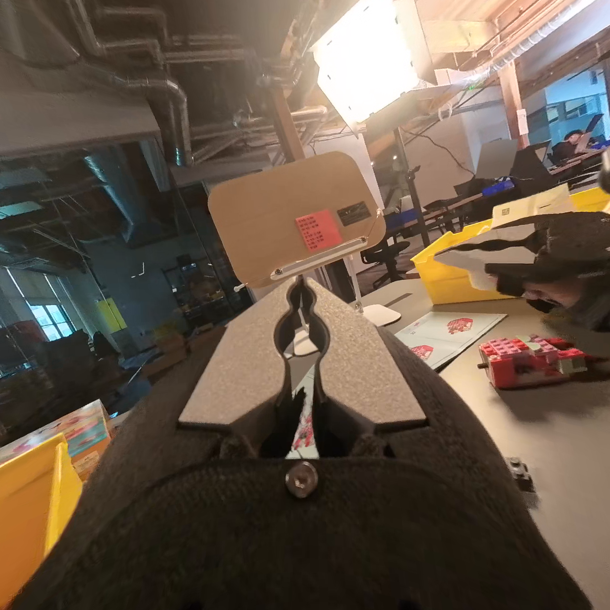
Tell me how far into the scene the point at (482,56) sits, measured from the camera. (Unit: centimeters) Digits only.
461.5
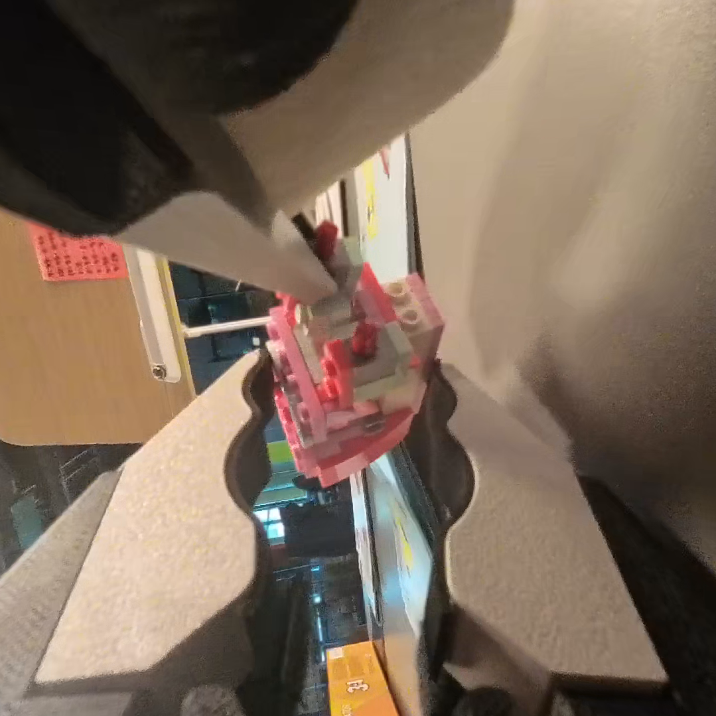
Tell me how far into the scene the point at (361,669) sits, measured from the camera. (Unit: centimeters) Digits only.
54.9
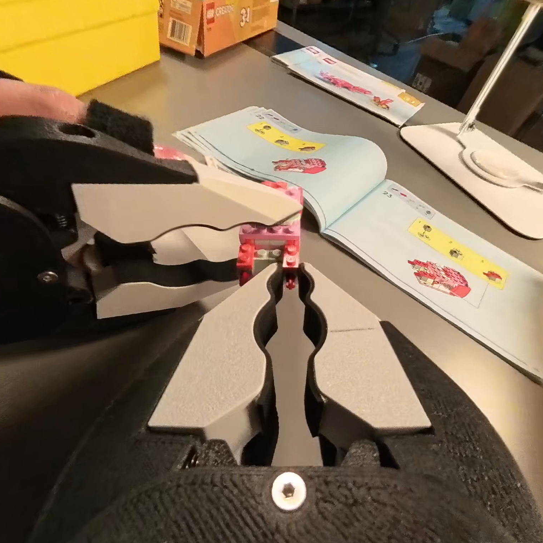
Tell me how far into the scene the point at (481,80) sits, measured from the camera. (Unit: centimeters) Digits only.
212.5
